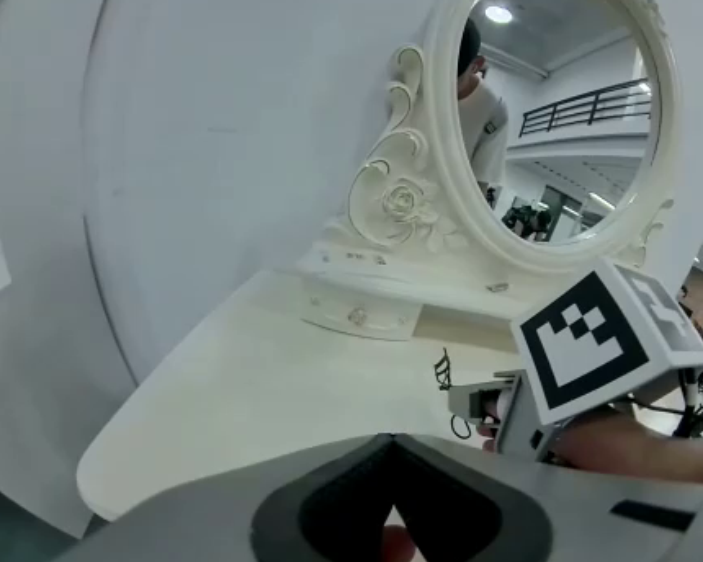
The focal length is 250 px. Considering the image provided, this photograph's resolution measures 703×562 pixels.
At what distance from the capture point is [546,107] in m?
3.766

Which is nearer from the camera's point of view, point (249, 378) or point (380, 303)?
point (249, 378)

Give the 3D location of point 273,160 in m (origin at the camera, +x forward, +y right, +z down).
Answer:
(0.428, -0.141, -0.215)

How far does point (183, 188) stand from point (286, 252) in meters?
0.259

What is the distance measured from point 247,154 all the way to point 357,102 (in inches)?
8.30

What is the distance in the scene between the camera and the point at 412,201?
14.38 inches

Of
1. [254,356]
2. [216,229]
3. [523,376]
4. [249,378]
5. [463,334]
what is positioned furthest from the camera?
[216,229]

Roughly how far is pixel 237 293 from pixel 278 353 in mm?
167

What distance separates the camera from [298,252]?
0.482m

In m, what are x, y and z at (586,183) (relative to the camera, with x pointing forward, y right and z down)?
(3.503, 4.491, -2.132)

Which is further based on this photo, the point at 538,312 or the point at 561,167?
the point at 561,167

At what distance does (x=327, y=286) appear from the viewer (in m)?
0.330

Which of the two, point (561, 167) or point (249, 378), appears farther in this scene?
point (561, 167)

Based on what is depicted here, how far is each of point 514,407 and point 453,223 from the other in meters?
0.342

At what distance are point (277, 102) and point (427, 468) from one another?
520 mm

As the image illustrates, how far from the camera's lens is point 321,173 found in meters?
0.425

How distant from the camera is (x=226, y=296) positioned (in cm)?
53.7

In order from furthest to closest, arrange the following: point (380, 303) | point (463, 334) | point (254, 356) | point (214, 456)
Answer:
point (463, 334) > point (380, 303) > point (254, 356) > point (214, 456)

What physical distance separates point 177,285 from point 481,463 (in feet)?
2.213

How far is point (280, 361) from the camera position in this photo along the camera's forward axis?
283 millimetres

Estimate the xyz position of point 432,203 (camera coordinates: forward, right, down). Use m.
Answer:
(0.384, 0.128, -0.129)

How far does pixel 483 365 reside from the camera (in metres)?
0.333

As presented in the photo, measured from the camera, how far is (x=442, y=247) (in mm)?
406
